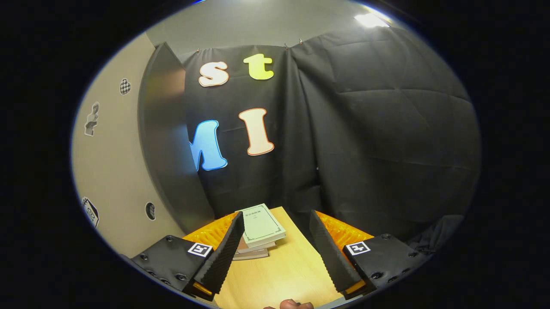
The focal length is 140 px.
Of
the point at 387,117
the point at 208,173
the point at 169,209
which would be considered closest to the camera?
the point at 169,209

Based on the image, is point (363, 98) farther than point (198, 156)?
No

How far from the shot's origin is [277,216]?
2.348 ft

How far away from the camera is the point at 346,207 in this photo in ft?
1.967

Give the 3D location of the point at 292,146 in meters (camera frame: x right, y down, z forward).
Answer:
(0.102, -0.077, 0.815)

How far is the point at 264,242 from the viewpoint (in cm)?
44.4

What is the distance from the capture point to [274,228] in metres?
0.484

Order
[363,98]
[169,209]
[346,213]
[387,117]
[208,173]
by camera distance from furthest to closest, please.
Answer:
[208,173]
[346,213]
[363,98]
[387,117]
[169,209]

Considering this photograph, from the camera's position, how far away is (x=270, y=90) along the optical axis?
0.774 metres

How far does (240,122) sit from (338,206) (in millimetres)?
761

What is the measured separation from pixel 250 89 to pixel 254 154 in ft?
1.530

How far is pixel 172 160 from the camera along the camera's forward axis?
0.326 metres

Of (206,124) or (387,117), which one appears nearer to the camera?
(387,117)

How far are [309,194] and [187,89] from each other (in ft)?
3.465

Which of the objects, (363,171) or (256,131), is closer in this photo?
(363,171)

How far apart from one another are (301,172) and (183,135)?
676 mm

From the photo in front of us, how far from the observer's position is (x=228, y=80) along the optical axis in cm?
68.9

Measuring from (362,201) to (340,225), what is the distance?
0.581 meters

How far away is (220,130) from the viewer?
0.709 m

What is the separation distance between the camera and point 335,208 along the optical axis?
2.133 ft

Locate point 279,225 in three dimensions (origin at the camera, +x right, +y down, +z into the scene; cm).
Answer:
(1.5, 31.4, 49.7)

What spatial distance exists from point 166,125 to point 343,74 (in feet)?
2.588

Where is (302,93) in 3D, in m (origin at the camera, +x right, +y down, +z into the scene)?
(0.165, -0.448, 0.743)
